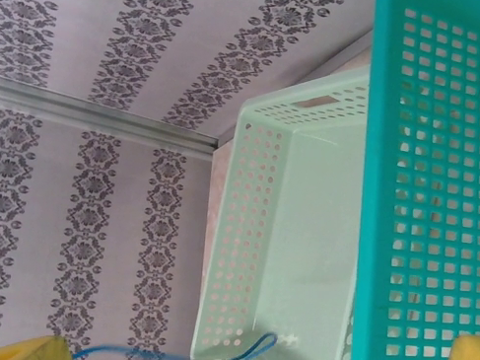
Question: Quick one: is the gripper right or left of the light green basket at 283,262 in the frame?
Answer: left

Question: If the robot picked up the light green basket at 283,262 and carried it to the teal basket at 465,253, would that object end up farther from the camera or closer to it than where it started?
Answer: closer

Question: In this wrist-camera shot, is the light green basket at 283,262 to the right or the left of the teal basket at 465,253?
Answer: left

